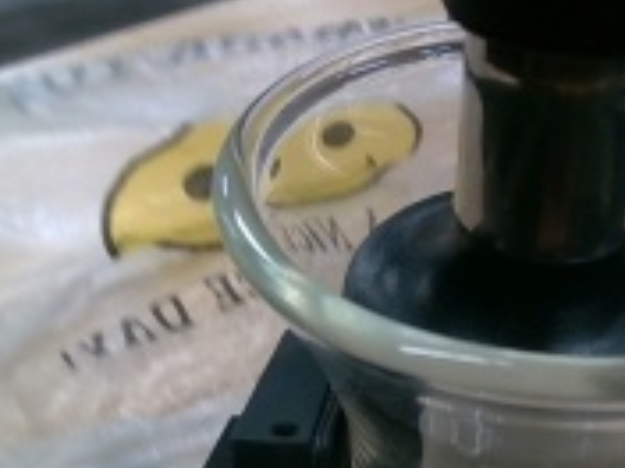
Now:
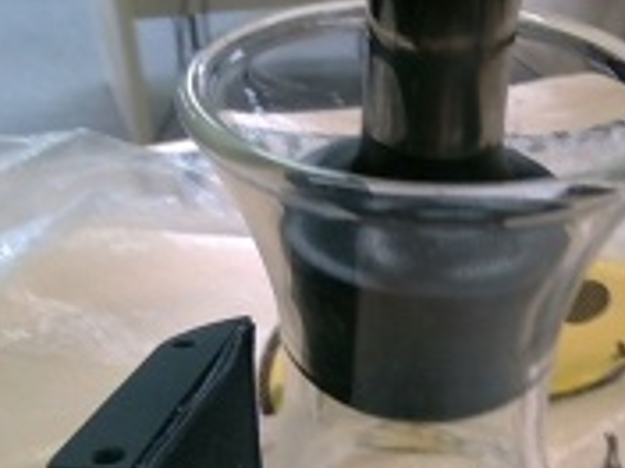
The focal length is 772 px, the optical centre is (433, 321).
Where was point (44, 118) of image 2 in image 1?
out of view
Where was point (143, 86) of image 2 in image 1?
out of view
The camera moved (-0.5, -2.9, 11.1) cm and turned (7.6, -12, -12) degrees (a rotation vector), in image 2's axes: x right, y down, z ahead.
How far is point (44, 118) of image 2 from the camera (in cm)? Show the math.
Same point in image 1: out of view, so can't triangulate
Estimated depth ≈ 175.1 cm
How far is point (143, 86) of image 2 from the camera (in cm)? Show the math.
Same point in image 1: out of view, so can't triangulate
Estimated depth ≈ 168.3 cm
